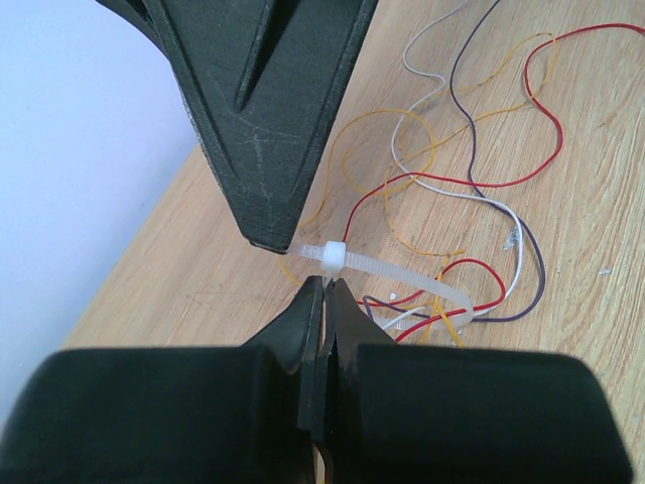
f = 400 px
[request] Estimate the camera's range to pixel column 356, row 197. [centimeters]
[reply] ~35.4 cm
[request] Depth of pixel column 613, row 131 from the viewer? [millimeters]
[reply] ~248 mm
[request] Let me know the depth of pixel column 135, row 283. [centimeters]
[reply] ~50.1 cm
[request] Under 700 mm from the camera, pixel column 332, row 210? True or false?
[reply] True
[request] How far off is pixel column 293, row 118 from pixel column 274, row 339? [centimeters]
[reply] ~5.4 cm
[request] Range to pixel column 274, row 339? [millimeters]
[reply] ~86 mm
